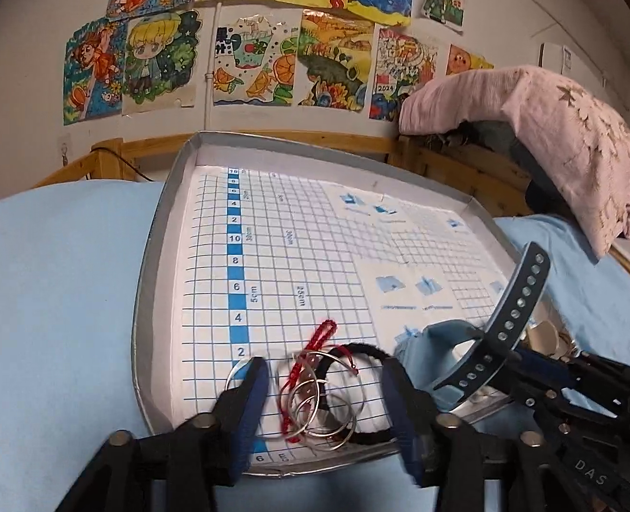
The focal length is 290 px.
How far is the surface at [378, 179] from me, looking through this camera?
31.5 cm.
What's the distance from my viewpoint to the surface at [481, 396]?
14.0 cm.
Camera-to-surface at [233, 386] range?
12.5 cm.
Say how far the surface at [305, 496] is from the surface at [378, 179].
29.9 cm.
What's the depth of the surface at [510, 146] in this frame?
54.3 cm.
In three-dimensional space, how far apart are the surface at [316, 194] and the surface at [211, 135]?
11.2 cm.
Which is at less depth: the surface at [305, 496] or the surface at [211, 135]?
The surface at [305, 496].
